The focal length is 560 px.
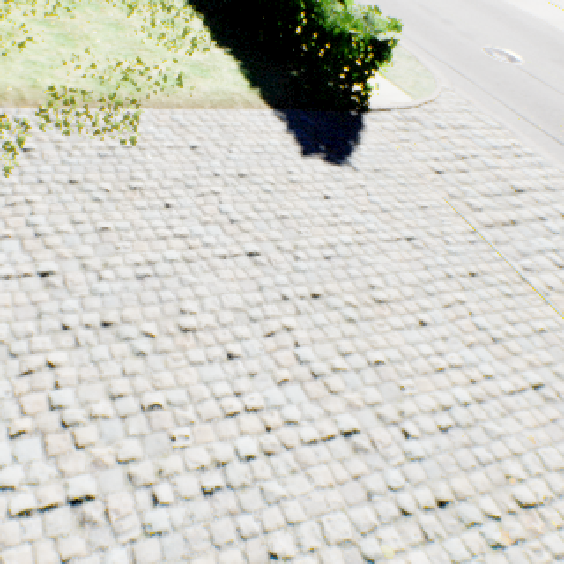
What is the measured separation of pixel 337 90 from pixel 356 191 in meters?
2.56

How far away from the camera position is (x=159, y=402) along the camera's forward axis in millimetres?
5344

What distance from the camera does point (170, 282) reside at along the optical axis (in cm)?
644

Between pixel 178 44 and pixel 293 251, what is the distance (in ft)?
21.7

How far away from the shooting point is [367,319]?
22.6 ft

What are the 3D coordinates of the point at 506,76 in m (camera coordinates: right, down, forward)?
(5.92, -5.54, 15.03)

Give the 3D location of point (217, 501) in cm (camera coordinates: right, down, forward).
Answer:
(-56, 174, 488)

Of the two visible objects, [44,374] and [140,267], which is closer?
[44,374]

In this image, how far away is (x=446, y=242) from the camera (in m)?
8.52

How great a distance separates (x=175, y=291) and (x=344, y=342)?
1.97 meters

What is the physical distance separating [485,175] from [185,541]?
8182 mm

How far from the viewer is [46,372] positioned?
17.1ft

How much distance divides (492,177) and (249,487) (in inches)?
297

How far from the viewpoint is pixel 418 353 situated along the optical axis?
6.73 metres

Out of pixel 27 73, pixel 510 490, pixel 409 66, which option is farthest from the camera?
pixel 409 66

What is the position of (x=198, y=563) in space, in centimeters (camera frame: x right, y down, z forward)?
(-66, 205, 452)

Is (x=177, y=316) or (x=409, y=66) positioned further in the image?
(x=409, y=66)

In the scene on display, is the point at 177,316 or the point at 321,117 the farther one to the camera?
the point at 321,117

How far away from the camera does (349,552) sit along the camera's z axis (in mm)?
4930

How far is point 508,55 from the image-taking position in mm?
16614

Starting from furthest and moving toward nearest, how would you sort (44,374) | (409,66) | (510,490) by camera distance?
1. (409,66)
2. (510,490)
3. (44,374)

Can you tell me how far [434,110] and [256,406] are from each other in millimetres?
8738

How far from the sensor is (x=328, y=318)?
6740mm
